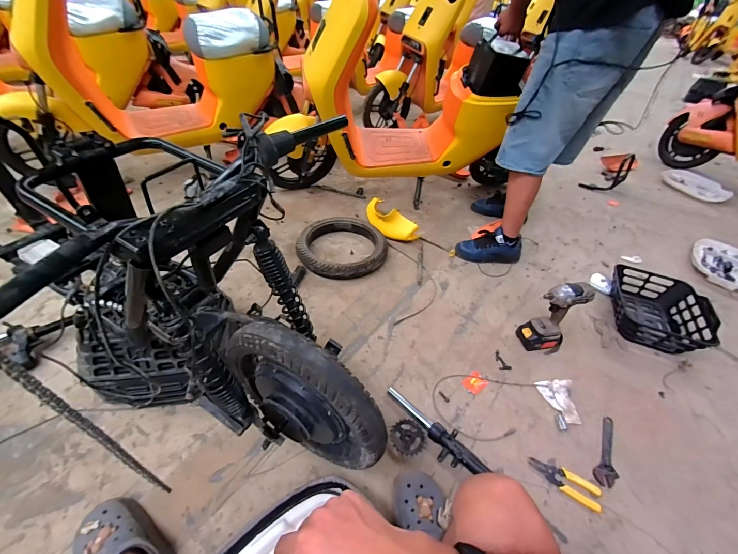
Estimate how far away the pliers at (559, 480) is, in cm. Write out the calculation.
Edge pixels: (527, 460), (602, 507)
Actual span across the line of sight ~ 21.2 cm
Span in the image = sqrt((602 - 527)**2 + (507 - 460)**2) = 89 px
Focal length ~ 320 px
Depth = focal length * actual span / span in the image = 320 * 21.2 / 89 = 76.2 cm
